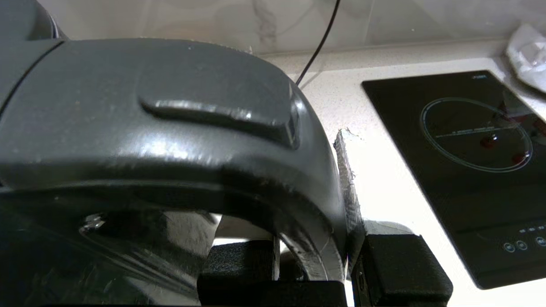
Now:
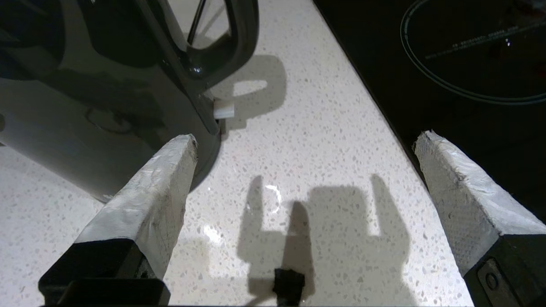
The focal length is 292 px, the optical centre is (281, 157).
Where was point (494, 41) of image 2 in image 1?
[479, 133]
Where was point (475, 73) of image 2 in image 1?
[466, 150]
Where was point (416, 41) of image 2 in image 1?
[430, 126]
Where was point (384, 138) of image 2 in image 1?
[407, 181]
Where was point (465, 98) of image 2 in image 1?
[459, 164]
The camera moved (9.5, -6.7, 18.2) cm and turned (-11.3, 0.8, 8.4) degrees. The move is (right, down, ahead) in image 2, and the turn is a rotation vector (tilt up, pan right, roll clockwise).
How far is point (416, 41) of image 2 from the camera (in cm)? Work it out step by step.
In image 1: (430, 126)
Lens distortion: small
Corrected for the turn = (430, 126) rotated by (11.3, -0.8, -8.4) degrees = (421, 44)
Parallax in x = 421 - 416 = 5 px, too small to triangulate
Estimated depth: about 35.9 cm
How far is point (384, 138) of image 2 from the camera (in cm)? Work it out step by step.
In image 1: (407, 181)
Lens distortion: small
Corrected for the turn = (407, 181) rotated by (11.3, -0.8, -8.4) degrees = (401, 105)
Parallax in y = 105 - 138 = -33 px
Pixels from centre = 105 - 157 = -52 px
Depth = (focal length * move down - pixels from centre * move ahead) / parallax = (292 * (-6.7) - (-52) * 18.2) / (-33) = (-1956.4 - (-946.4)) / (-33) = -1010 / (-33) = 30.6 cm
